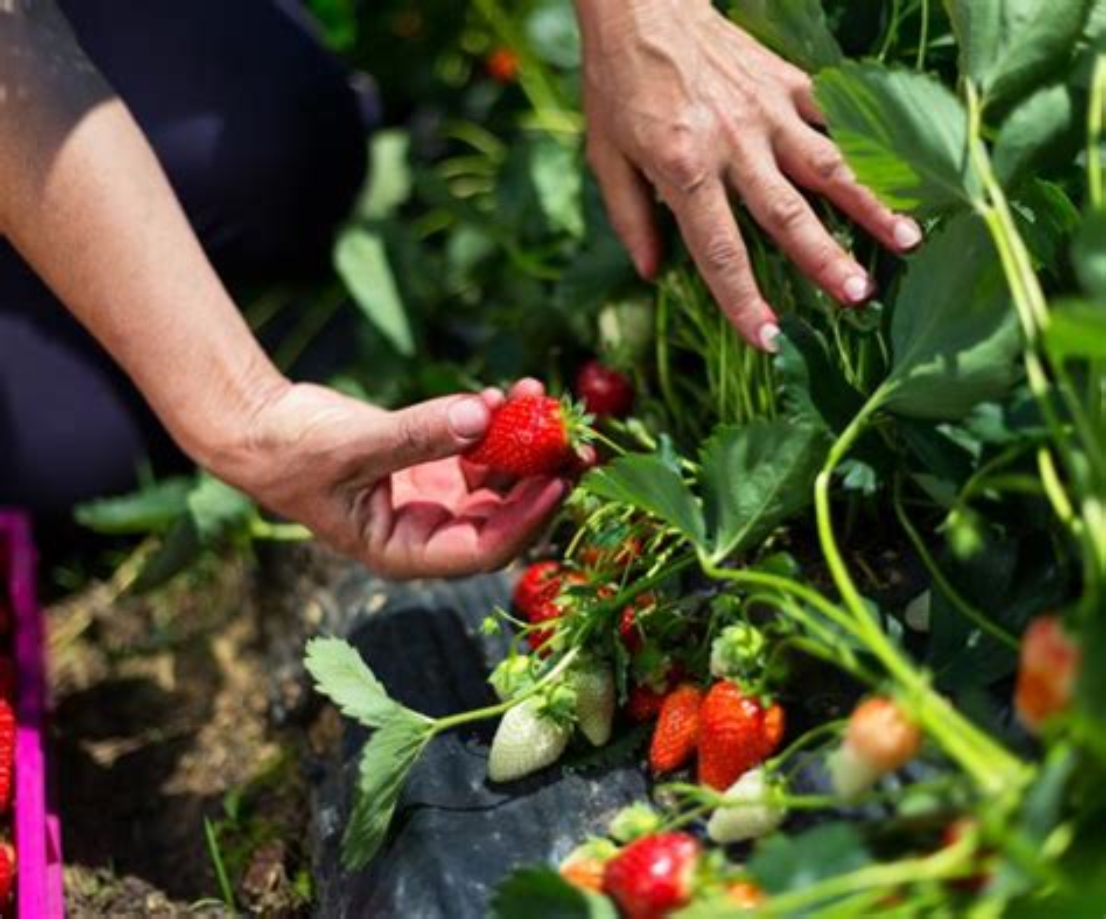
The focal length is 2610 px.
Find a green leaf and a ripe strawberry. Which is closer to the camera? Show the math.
Green leaf: at (953, 327), depth ≈ 77.8 cm
Ripe strawberry: at (1046, 672), depth ≈ 66.1 cm
Comparison: 66.1 < 77.8
Closer: ripe strawberry
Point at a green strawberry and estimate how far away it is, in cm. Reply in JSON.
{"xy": [526, 742], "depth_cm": 86.0}
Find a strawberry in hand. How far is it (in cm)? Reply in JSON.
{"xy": [530, 437], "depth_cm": 87.8}
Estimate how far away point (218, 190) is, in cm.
116.6
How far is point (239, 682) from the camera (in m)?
1.128
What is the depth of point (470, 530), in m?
0.912
